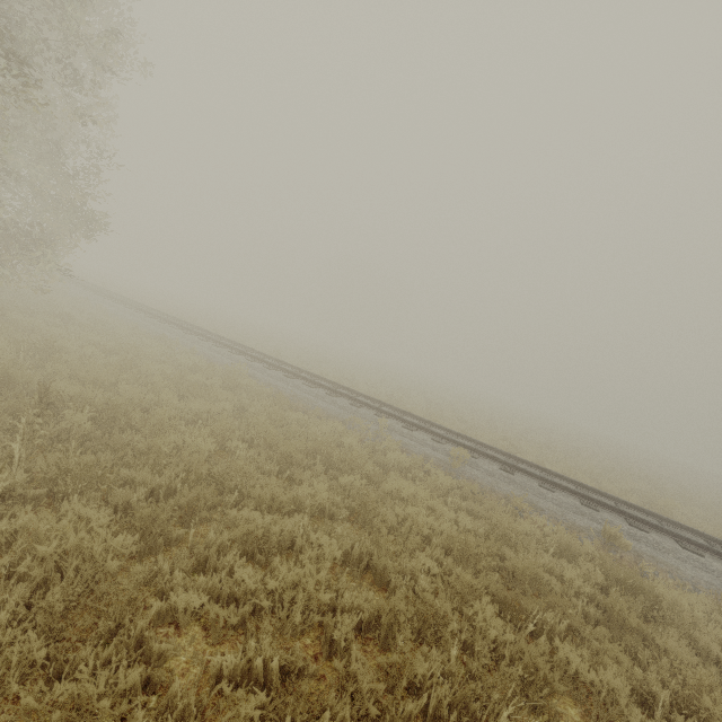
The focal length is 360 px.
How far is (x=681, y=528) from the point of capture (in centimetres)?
1016

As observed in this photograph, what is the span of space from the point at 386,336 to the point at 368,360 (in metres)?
28.4

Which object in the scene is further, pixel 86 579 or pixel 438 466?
pixel 438 466

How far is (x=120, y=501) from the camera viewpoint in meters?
4.45

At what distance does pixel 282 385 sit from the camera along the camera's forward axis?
1340cm

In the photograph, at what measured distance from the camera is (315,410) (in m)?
11.3

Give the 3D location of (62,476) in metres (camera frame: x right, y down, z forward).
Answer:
(-3.85, 1.49, 4.65)

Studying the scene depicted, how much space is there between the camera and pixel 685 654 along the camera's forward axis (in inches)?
190

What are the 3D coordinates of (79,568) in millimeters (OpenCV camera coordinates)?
(-2599, 1912, 3334)

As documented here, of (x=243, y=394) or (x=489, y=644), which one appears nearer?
(x=489, y=644)

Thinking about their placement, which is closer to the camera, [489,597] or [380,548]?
[489,597]

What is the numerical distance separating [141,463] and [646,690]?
7.03 m

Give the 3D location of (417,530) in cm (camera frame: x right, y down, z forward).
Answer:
(95, 282, 599)

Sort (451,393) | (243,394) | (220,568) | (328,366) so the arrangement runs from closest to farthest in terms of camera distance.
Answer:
1. (220,568)
2. (243,394)
3. (328,366)
4. (451,393)

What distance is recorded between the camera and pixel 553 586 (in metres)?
5.83

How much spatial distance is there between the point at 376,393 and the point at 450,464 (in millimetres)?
9469

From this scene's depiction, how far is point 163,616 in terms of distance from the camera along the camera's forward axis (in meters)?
3.41

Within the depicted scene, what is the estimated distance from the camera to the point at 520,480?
1019cm

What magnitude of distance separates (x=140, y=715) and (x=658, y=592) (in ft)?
25.8

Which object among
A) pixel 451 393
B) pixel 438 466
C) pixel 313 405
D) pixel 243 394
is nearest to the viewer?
pixel 438 466

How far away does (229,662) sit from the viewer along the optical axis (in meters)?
2.96
